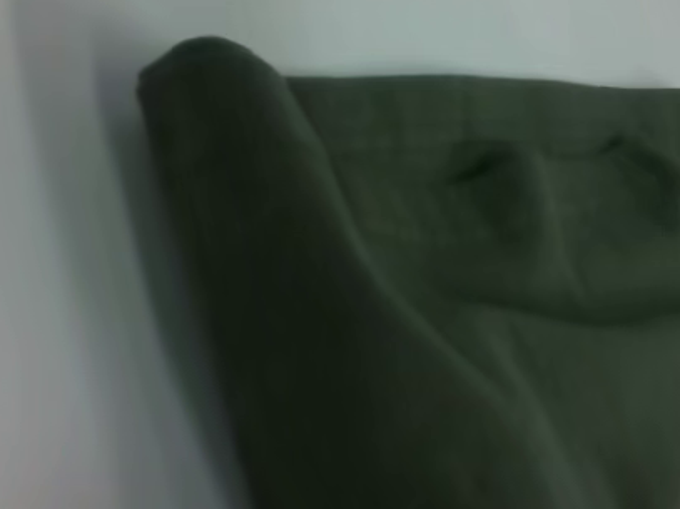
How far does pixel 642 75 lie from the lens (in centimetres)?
38.8

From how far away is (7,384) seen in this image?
0.541 ft

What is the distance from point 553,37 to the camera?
13.49 inches

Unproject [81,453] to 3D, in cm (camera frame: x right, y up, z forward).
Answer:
(-4.4, -3.4, 17.2)

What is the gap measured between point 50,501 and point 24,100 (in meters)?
0.070

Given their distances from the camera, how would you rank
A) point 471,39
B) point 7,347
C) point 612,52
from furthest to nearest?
point 612,52 > point 471,39 > point 7,347

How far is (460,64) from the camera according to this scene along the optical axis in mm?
295

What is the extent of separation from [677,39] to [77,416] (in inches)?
12.95

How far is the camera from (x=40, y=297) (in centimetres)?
17.3

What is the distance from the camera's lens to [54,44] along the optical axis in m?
0.188

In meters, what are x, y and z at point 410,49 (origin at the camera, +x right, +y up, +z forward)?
(0.019, 0.056, 0.278)

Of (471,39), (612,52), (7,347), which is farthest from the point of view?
(612,52)

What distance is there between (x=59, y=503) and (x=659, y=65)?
0.310m

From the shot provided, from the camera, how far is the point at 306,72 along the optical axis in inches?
9.54

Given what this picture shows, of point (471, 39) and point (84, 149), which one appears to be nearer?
point (84, 149)

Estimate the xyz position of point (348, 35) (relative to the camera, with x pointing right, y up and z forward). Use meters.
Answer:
(0.002, 0.056, 0.258)

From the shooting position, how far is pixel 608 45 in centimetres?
37.3

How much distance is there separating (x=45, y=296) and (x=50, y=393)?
0.66 inches

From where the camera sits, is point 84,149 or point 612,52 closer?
point 84,149

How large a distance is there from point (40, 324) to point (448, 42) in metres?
0.163

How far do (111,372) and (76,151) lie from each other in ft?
0.137

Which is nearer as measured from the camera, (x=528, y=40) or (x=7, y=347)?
(x=7, y=347)

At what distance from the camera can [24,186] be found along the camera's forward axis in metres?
0.176
